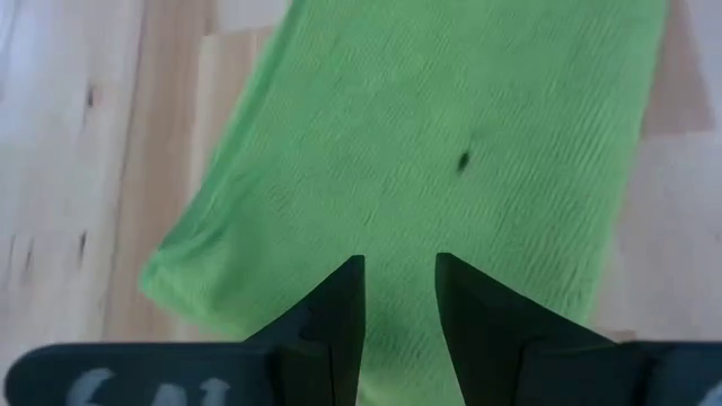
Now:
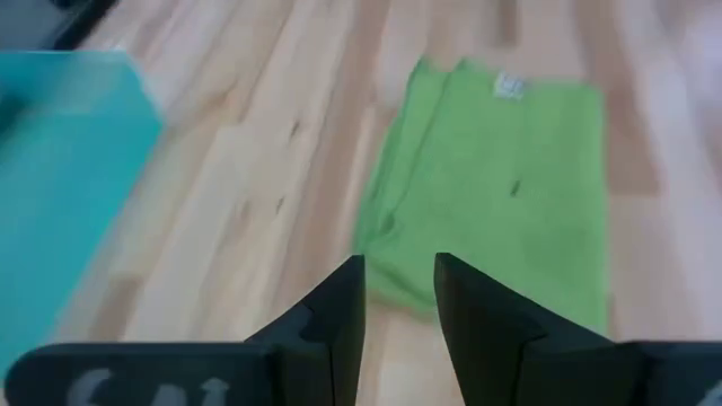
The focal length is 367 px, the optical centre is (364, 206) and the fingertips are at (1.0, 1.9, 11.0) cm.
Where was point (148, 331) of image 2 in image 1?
out of view
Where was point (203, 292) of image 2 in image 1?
out of view
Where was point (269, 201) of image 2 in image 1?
[66, 244]
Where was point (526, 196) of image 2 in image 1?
[483, 170]
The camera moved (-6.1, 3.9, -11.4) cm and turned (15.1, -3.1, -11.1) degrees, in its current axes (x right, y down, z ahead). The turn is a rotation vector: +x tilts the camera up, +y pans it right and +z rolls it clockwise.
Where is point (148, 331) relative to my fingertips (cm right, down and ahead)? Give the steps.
In image 1: out of view, so can't triangulate
Depth by eye ≈ 23.9 cm
Right of the camera ≈ -14.3 cm
Down from the camera ≈ 8.2 cm
Offset = (right, down, depth) - fingertips = (-14.3, 8.2, 23.9) - (1.0, 1.9, 11.0) = (-15.3, 6.3, 12.9) cm
Between the fingers? no
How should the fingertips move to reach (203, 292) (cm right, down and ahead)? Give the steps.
In image 1: out of view, so can't triangulate
Depth by eye ≈ 24.9 cm
Right of the camera = (x - centre x) × depth / focal length = (203 - 364) × 24.9 / 367 = -10.9 cm
Down from the camera = (y - centre y) × depth / focal length = (292 - 206) × 24.9 / 367 = 5.8 cm
Offset = (right, down, depth) - fingertips = (-10.9, 5.8, 24.9) - (1.0, 1.9, 11.0) = (-11.9, 3.9, 13.9) cm
Between the fingers? no
